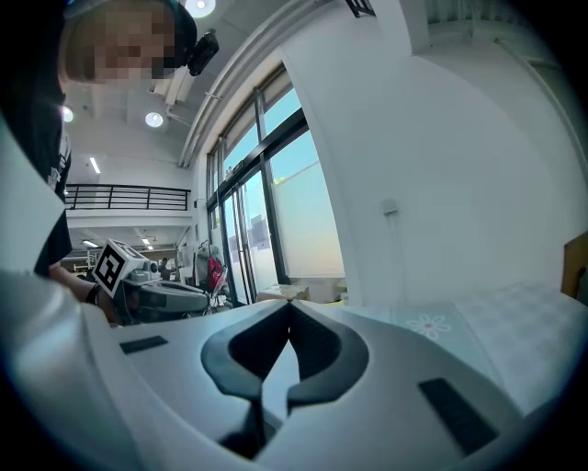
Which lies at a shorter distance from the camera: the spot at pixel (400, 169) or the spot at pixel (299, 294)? spot at pixel (400, 169)
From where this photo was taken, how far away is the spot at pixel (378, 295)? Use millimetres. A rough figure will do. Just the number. 779
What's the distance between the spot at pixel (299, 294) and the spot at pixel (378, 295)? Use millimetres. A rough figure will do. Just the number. 650
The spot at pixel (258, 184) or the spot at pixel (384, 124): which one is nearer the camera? spot at pixel (384, 124)
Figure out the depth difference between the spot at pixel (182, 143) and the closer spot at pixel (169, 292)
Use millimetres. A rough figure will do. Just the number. 3610
